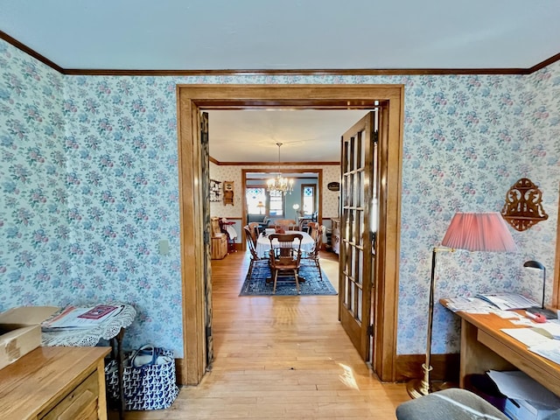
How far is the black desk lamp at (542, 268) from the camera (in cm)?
162.0
